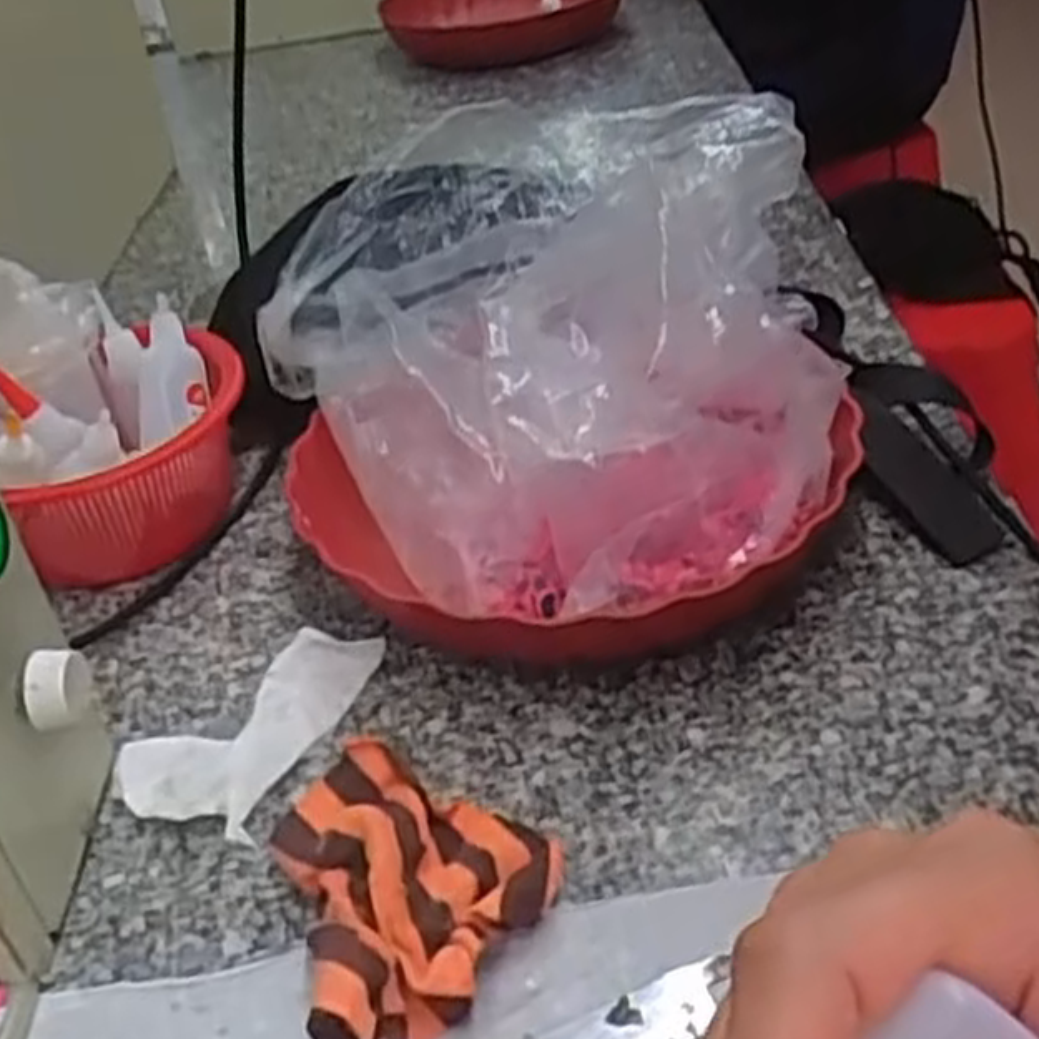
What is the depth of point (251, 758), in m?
0.486
